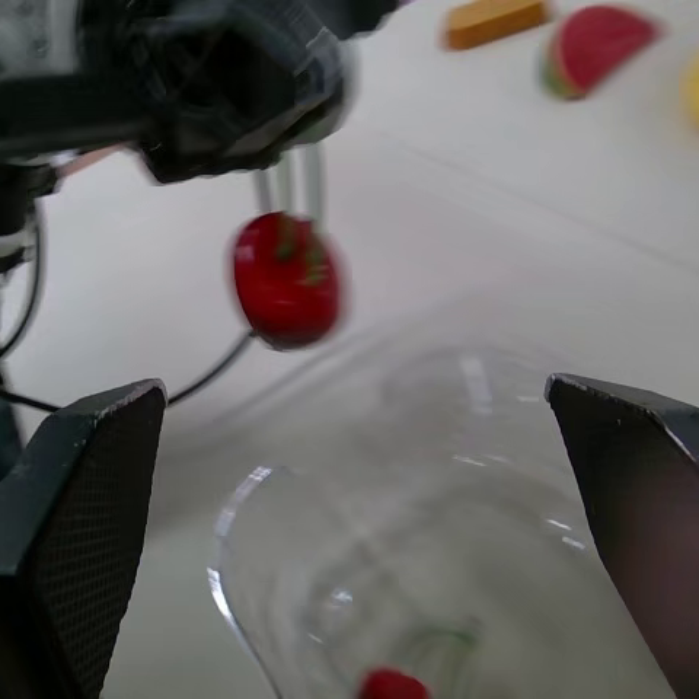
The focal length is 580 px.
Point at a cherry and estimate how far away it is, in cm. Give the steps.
Position in the image: (287, 284)
Endpoints: (277, 213), (296, 347)
Apparent size = √((296 - 277)² + (347 - 213)²) = 135 px
Real size ≈ 3.0 cm
Depth = focal length · real size / apparent size = 580 · 3.0 / 135 = 12.9 cm
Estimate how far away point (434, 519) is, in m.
0.268
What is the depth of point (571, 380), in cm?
9.5
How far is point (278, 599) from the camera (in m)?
0.260
